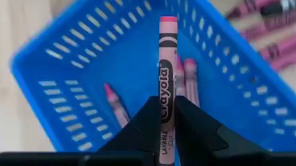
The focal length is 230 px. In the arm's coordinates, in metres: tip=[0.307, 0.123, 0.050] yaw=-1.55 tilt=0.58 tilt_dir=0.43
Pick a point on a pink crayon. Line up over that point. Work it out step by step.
Pink crayon: pixel (166, 71)
Spot straight below the gripper: (183, 104)
Offset right in the picture: about 0.000 m
Offset up in the picture: about 0.015 m
Picture right, in the arm's axes = (cos(yaw), sin(yaw)) = (cos(-1.55), sin(-1.55)) = (0.021, -1.000)
Picture up, in the arm's axes = (-sin(yaw), cos(yaw)) = (1.000, 0.021)
Move = offset right * picture right + offset up * picture up = 0.000 * (0.021, -1.000) + 0.015 * (1.000, 0.021) = (0.015, 0.000) m
New position = tip + move = (0.307, 0.123) + (0.015, 0.000) = (0.322, 0.123) m
Length of the move = sqrt(0.015^2 + 0.000^2) = 0.015 m
Lined up before the move (within 0.02 m)? 0.015 < 0.02, so yes
